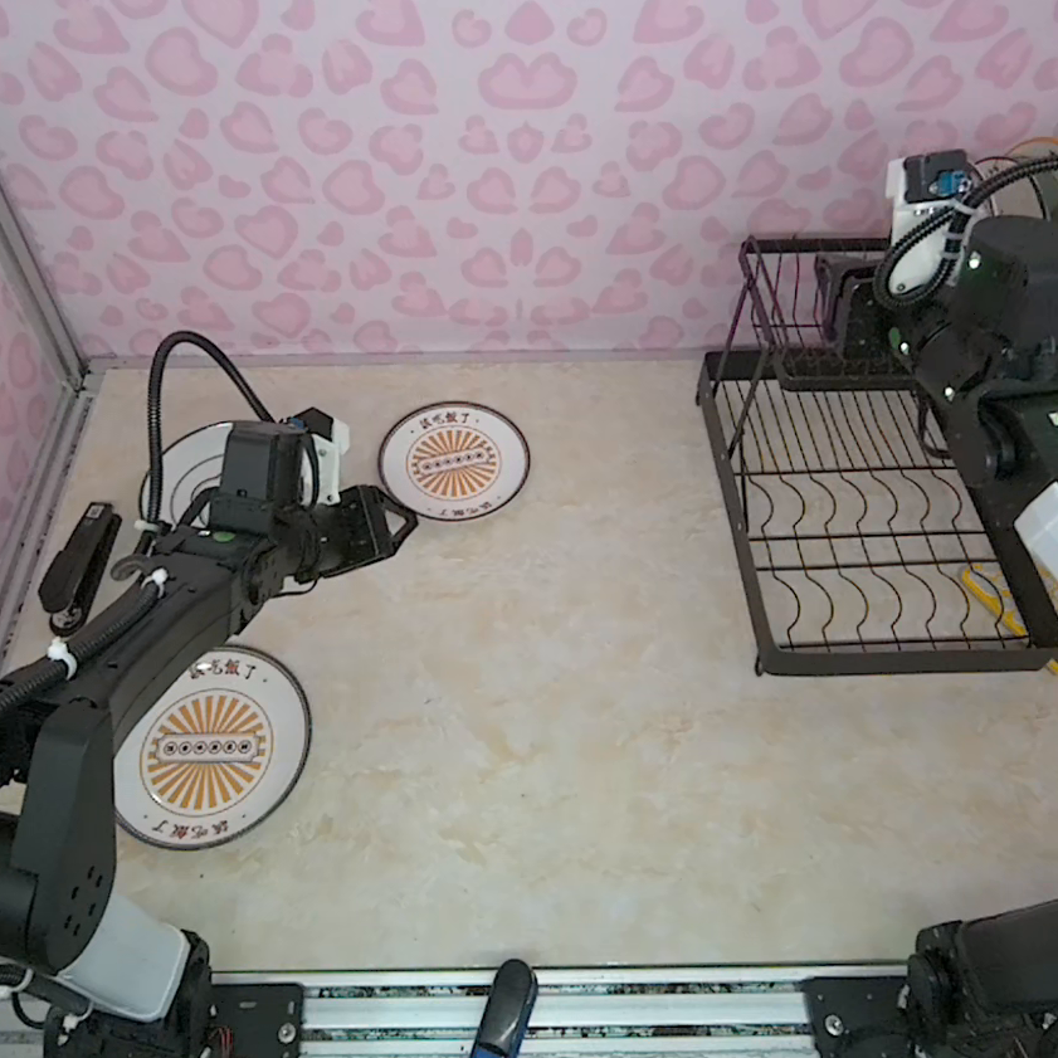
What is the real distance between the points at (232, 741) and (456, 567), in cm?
29.3
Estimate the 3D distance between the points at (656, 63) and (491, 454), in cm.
46.6
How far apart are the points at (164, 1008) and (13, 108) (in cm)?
85.7
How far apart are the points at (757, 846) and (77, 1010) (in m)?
0.566
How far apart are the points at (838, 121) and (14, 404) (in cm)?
101.0
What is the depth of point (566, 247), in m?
1.137
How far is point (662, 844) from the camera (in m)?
0.850
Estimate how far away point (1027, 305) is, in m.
0.528
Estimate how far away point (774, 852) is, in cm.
84.6
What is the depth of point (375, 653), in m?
0.989
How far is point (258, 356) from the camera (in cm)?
127.8
